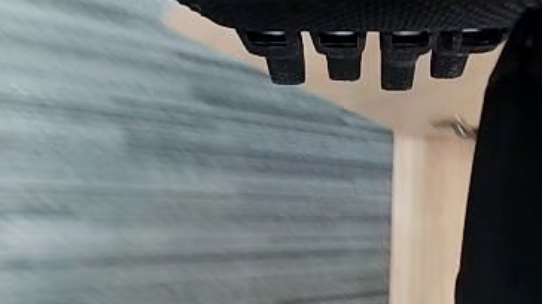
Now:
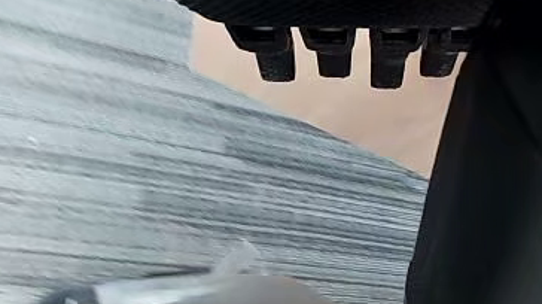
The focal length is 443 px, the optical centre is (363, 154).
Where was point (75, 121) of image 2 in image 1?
[54, 72]
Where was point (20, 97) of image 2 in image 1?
out of view
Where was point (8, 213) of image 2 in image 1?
[7, 157]
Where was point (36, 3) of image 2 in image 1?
out of view
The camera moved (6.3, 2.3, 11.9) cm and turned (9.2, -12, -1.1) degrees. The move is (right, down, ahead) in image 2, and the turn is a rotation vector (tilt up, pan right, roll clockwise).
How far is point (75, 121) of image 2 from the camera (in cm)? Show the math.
Match in image 1: (54, 72)
Lens distortion: small
With the camera's turn undone = (54, 72) rotated by (-9.2, 12, 1.1) degrees = (180, 145)
Disparity in x = 180 - 75 = 105 px
Pixels from centre = 180 - 363 = -183 px
Depth = (focal length * move right - pixels from centre * move ahead) / disparity = (443 * 6.3 - (-183) * 11.9) / 105 = (2790.9 - (-2177.7)) / 105 = 4968.6 / 105 = 47.3 cm
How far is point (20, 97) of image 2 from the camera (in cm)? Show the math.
Match in image 1: out of view, so can't triangulate
Estimated depth: about 45.3 cm
